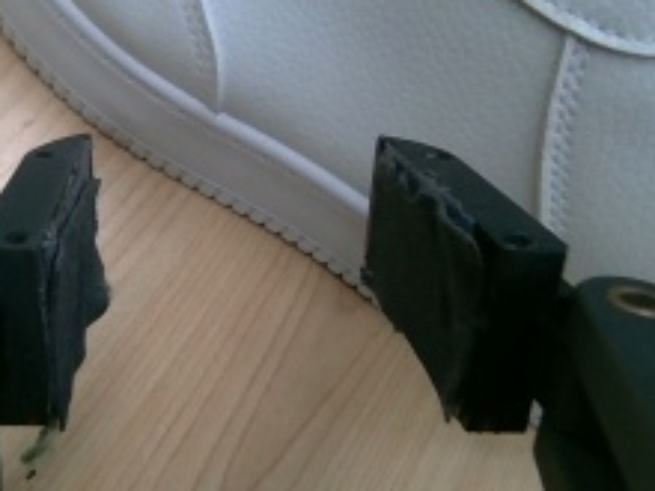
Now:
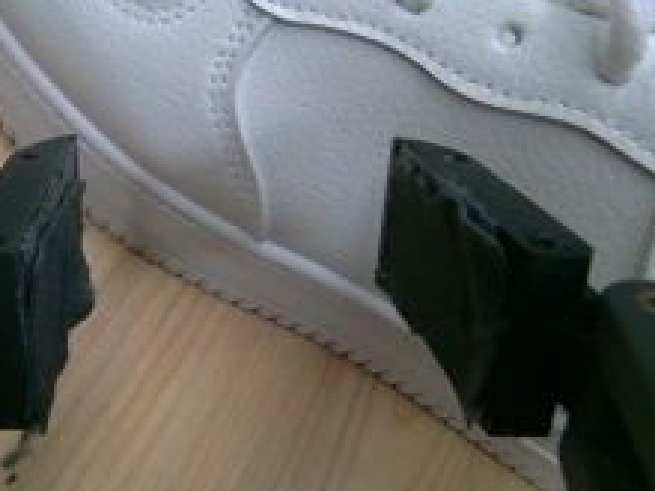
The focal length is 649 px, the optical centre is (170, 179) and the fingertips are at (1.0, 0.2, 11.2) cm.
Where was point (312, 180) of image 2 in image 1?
[263, 48]
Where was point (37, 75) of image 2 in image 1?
out of view
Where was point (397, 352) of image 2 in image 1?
[340, 235]
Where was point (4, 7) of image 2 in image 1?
out of view
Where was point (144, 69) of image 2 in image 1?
out of view
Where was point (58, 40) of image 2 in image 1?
out of view
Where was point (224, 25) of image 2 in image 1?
out of view
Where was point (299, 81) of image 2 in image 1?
out of view
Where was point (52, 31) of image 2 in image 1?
out of view
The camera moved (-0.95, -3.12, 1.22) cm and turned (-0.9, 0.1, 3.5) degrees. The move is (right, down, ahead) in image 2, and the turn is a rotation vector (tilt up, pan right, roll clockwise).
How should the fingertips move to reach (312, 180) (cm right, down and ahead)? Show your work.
Match in image 1: (263, 48)
Lens distortion: small
Without the rotation = (263, 48) rotated by (0.9, -0.1, -3.5) degrees = (254, 32)
Shift in y = 32 - 180 = -148 px
Pixels from centre = 32 - 179 = -147 px
Depth = (focal length * move down - pixels from centre * move ahead) / shift = (649 * (-3.12) - (-147) * 1.22) / (-148) = (-2024.88 - (-179.34)) / (-148) = -1845.54 / (-148) = 12.5 cm
Right of the camera = (x - centre x) * depth / focal length = (312 - 170) * 12.5 / 649 = 2.7 cm
Down from the camera = (y - centre y) * depth / focal length = (180 - 179) * 12.5 / 649 = 0.0 cm
From the fingertips = (right, down, depth) - fingertips = (2.7, 0.0, 12.5) - (1.0, 0.2, 11.2) = (1.7, -0.2, 1.3) cm
Is that point where the fingertips would close? maybe
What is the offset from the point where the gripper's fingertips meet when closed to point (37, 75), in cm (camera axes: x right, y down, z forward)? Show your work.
Match in image 1: out of view, so can't triangulate
Estimated depth: about 14.3 cm
Right of the camera = (x - centre x) * depth / focal length = (37 - 170) * 14.3 / 649 = -2.9 cm
Down from the camera = (y - centre y) * depth / focal length = (75 - 179) * 14.3 / 649 = -2.3 cm
From the fingertips = (right, down, depth) - fingertips = (-2.9, -2.3, 14.3) - (1.0, 0.2, 11.2) = (-3.9, -2.5, 3.1) cm
Is that point where the fingertips would close? no
